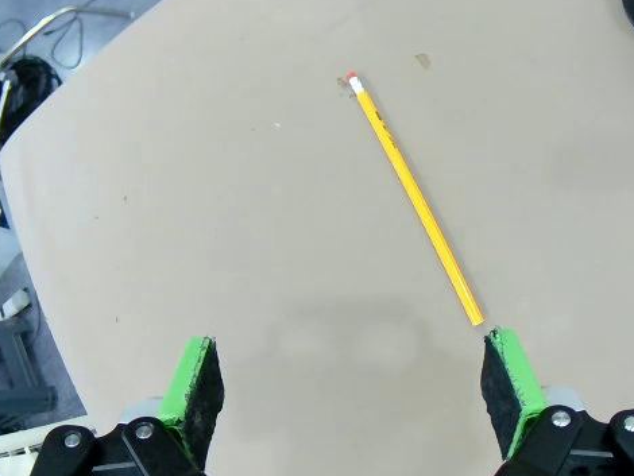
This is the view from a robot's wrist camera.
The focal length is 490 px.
Seen from the camera, pixel <201, 225> lies at a depth of 14 inches.
Pixel <596, 65> lies at roughly 11 inches from the camera.
From pixel <122, 77> to pixel <201, 225> it is 6 inches.
The camera sees pixel <234, 259> at a depth of 13 inches.
Pixel <122, 77> lies at roughly 15 inches from the camera.
Pixel <178, 455> lies at roughly 4 inches from the camera.
The picture puts pixel <623, 107> at a depth of 11 inches.
The real-world distance between pixel <196, 65> and pixel <623, 107> is approximately 13 inches.
